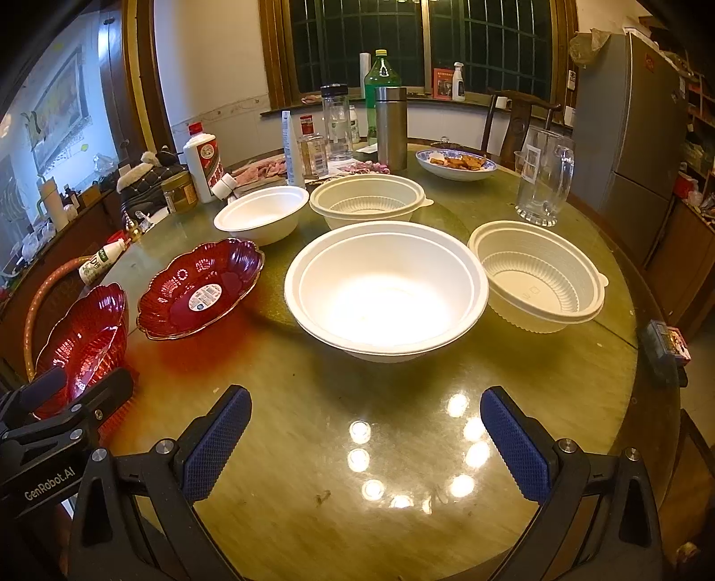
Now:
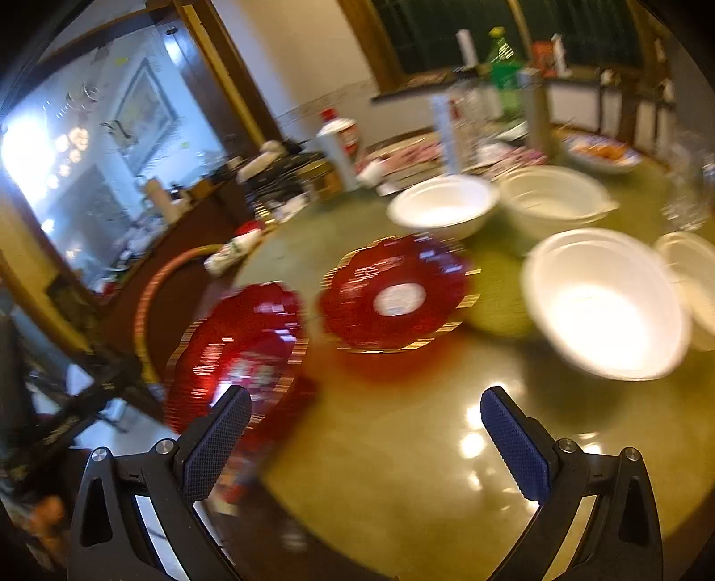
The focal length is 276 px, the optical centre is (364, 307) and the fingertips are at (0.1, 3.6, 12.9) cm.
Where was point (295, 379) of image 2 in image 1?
[117, 369]
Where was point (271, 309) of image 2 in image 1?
[112, 308]
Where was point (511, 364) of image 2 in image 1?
[300, 356]
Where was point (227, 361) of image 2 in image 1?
[78, 357]
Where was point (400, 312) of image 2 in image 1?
[202, 308]
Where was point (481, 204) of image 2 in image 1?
[292, 209]
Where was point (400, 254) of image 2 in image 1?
[214, 257]
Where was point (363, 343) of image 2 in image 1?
[168, 335]
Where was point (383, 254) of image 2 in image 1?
[200, 257]
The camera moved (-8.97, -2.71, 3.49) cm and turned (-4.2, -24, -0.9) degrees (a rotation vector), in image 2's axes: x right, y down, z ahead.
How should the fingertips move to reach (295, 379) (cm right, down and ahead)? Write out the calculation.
Same point in image 1: (117, 369)
Lens distortion: too large to triangulate
Depth by eye ~ 23.0 cm
Right of the camera ~ -6.1 cm
Down from the camera ~ 6.2 cm
Offset = (right, down, depth) - fingertips = (-6.1, 6.2, 23.0) - (0.1, 3.6, 12.9) = (-6.2, 2.6, 10.1) cm
Between the fingers? no
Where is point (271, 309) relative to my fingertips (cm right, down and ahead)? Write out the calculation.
Same point in image 1: (112, 308)
Lens distortion: noticeable, but triangulation still works here
Corrected for the turn = (112, 308) rotated by (4.2, 24, 0.9) degrees = (272, 287)
Shift in y = 287 - 309 = -22 px
Pixels from centre = 287 - 307 = -20 px
Depth = (focal length * move down - pixels from centre * move ahead) / shift = (276 * (-2.71) - (-20) * 3.49) / (-22) = (-747.96 - (-69.8)) / (-22) = -678.16 / (-22) = 30.8 cm
Right of the camera ~ -10.9 cm
Down from the camera ~ 0.2 cm
Offset = (right, down, depth) - fingertips = (-10.9, 0.2, 30.8) - (0.1, 3.6, 12.9) = (-11.0, -3.4, 17.9) cm
Between the fingers? no
